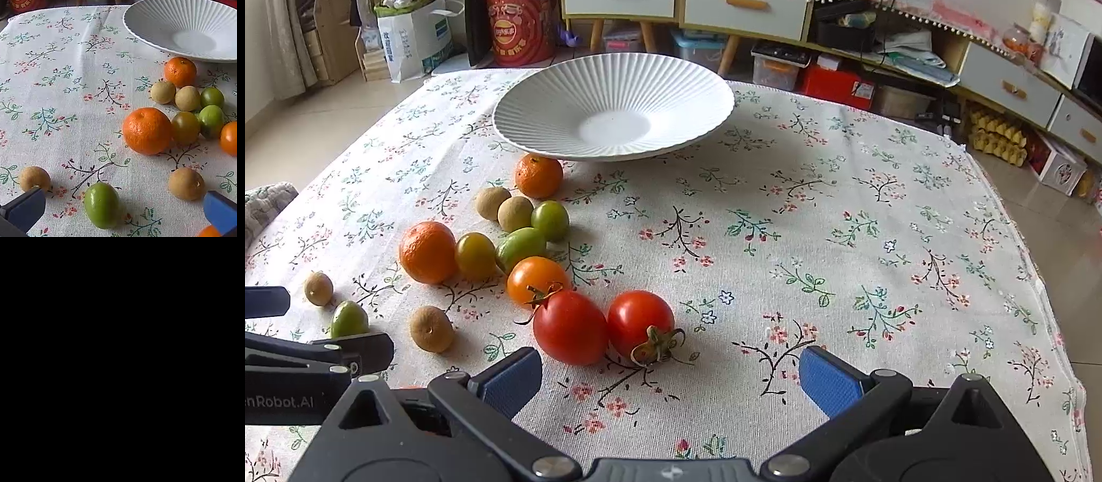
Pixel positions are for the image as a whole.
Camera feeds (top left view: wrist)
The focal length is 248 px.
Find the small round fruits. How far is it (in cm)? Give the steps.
Location: (187, 183)
Edge pixels: (180, 199), (194, 170)
Apparent size = √((194 - 180)² + (199 - 170)²) = 32 px
Actual size ≈ 2.5 cm
Distance from the camera = focal length · actual size / apparent size = 248 · 2.5 / 32 = 19.4 cm
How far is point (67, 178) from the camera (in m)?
0.21
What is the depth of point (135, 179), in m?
0.21
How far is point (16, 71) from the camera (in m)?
0.31
